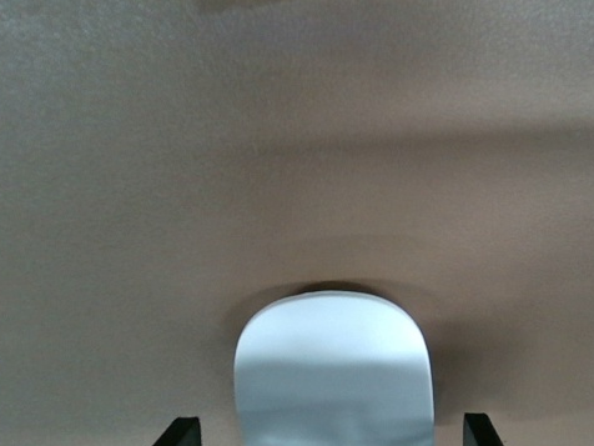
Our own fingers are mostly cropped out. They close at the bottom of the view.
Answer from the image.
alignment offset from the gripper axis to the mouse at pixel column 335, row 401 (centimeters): right 0.1 / up 1.6
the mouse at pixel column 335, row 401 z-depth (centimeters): 14.7
